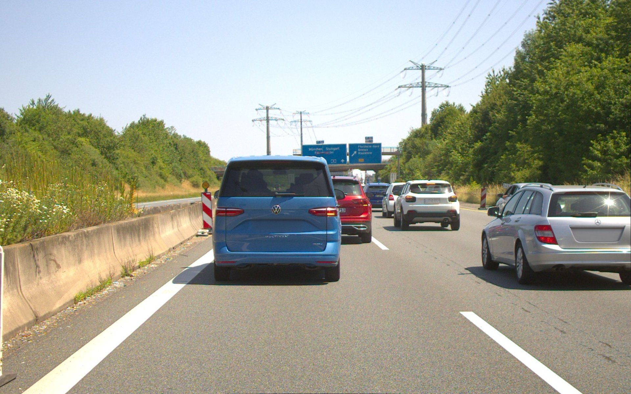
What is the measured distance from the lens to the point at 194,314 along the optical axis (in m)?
12.7

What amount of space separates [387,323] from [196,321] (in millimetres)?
2053

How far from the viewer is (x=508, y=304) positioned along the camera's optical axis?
547 inches

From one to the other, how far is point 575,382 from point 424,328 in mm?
3122

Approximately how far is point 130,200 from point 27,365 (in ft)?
34.5

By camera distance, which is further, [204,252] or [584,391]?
[204,252]

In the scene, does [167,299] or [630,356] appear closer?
[630,356]

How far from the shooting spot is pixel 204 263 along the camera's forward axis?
66.9 ft

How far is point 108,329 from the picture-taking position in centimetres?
1143

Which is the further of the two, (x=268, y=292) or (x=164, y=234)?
(x=164, y=234)

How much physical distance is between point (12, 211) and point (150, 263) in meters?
6.98

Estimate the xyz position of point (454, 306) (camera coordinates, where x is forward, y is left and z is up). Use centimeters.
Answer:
(1367, -171, -137)

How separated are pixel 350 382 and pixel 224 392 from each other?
3.27 ft

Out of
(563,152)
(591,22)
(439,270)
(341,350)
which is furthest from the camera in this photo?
(591,22)

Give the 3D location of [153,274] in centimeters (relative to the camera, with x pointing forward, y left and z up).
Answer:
(1796, 255, -129)

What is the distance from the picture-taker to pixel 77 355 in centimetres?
975

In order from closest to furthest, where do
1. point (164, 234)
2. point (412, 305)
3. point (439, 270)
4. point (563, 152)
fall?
point (412, 305)
point (439, 270)
point (164, 234)
point (563, 152)

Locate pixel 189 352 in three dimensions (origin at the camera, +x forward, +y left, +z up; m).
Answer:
(9.89, 1.09, -1.39)

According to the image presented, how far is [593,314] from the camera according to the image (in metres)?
12.8

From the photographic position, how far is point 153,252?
20.4 metres

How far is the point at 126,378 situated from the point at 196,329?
274 cm

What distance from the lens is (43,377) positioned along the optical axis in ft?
28.2

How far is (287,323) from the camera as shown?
38.9 feet
